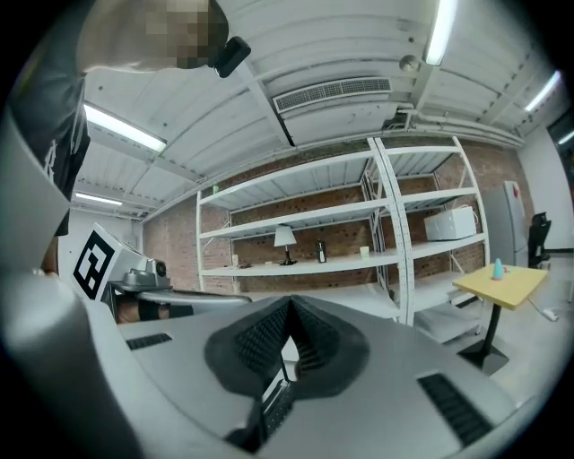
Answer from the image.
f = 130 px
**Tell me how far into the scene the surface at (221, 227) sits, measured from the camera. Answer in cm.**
211.7 centimeters

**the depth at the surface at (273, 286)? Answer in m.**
1.742 meters

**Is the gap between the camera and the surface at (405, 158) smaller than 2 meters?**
yep

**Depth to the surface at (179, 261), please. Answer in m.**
2.393 meters

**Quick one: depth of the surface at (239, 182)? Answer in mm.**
2099 millimeters

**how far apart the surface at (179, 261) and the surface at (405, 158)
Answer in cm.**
399.8 centimeters

